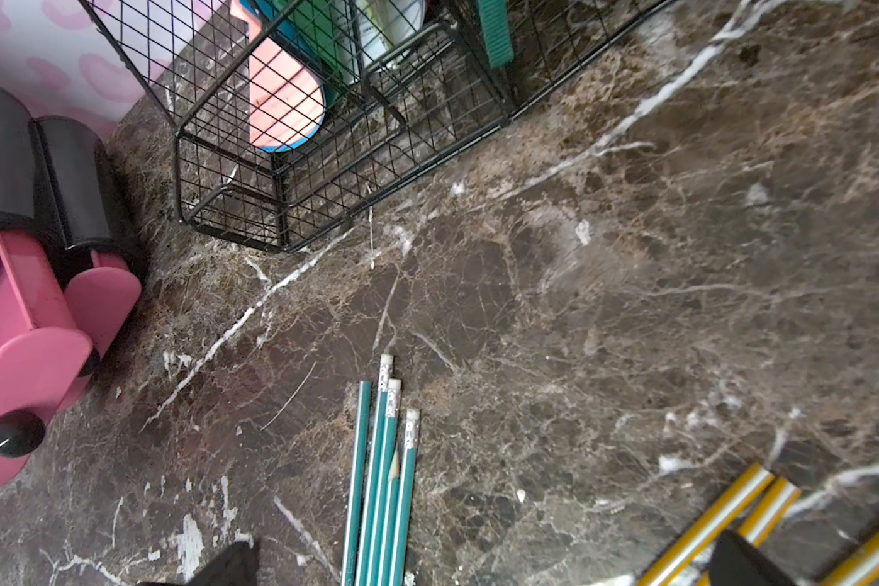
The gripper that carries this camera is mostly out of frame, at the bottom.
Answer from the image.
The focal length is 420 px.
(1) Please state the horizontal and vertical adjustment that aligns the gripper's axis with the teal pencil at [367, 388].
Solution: Left by 6.1 centimeters; down by 5.5 centimeters.
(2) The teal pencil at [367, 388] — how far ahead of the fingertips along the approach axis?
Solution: Roughly 14.7 centimeters.
